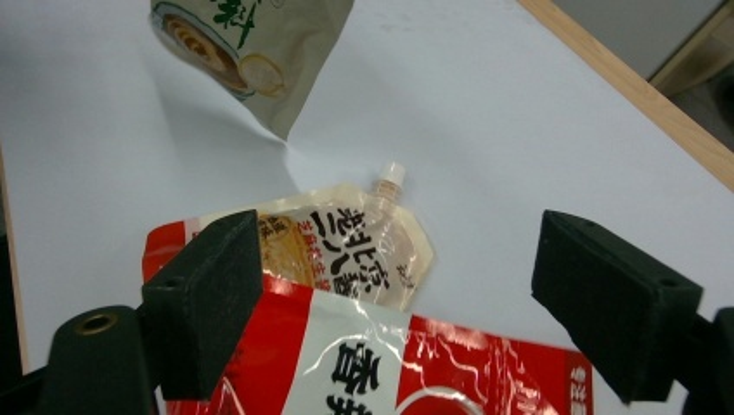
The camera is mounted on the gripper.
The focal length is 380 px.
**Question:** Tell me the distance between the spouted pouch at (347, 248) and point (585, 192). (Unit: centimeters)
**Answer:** Somewhere around 19.9 centimeters.

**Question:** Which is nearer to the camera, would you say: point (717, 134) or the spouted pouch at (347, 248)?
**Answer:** I'd say the spouted pouch at (347, 248).

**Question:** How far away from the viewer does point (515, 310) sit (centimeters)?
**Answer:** 23.4 centimeters, roughly.

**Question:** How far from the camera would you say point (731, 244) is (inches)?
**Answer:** I'd say 11.3 inches.

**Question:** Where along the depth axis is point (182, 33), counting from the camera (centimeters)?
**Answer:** About 20.8 centimeters.

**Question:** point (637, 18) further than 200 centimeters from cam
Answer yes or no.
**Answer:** No.

